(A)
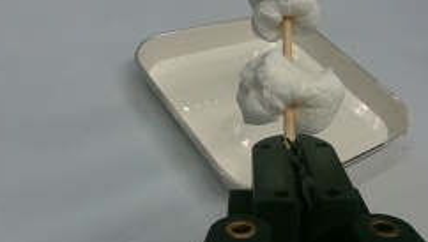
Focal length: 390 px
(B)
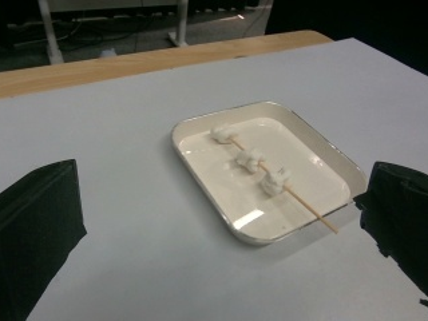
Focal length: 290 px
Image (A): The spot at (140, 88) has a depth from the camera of 0.264 metres.
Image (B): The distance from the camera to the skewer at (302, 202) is 0.253 metres.
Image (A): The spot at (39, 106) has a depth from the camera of 0.241 metres.
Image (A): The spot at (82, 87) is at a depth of 0.259 metres.
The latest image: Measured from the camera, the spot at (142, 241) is 0.216 metres away.
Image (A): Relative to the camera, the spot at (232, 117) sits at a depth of 0.253 metres.
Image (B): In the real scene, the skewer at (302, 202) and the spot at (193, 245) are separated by 0.101 metres, point to point.
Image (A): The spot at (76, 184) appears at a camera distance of 0.204 metres.
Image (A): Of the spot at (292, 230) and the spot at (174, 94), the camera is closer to the spot at (292, 230).
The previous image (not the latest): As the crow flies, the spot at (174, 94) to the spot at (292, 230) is 0.194 metres.
